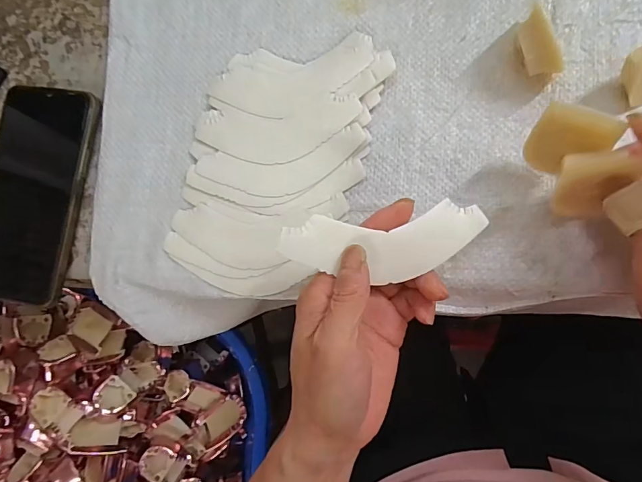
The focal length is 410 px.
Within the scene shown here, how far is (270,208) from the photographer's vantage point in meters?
0.282

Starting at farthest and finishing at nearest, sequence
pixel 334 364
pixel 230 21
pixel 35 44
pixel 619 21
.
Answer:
pixel 35 44
pixel 230 21
pixel 619 21
pixel 334 364

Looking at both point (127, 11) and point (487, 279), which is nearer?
point (487, 279)

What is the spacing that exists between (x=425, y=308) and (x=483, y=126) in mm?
131

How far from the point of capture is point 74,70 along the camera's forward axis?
0.330m

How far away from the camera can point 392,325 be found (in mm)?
244

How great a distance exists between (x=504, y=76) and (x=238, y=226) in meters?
0.205

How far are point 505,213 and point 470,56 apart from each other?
0.109 metres

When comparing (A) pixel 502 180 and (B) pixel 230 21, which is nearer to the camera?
(A) pixel 502 180

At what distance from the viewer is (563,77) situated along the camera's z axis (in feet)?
0.861

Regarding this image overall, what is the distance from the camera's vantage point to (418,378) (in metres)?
0.438

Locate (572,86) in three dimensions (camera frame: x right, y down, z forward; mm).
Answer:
(163, -100, 261)

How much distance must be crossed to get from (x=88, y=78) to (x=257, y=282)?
0.699 feet

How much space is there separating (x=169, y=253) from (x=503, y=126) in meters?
0.246

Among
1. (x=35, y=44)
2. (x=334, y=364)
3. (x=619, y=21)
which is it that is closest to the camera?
(x=334, y=364)

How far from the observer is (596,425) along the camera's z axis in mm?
378

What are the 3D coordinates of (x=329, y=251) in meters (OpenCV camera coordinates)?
(0.005, 0.006, 0.218)

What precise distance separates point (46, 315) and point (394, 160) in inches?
14.27

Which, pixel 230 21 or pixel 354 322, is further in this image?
pixel 230 21

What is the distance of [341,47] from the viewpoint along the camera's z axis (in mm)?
281

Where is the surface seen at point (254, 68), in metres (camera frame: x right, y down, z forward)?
(-0.047, -0.124, 0.295)

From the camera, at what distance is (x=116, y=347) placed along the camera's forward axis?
37.2 centimetres

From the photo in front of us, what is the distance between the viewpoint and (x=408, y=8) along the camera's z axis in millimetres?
286
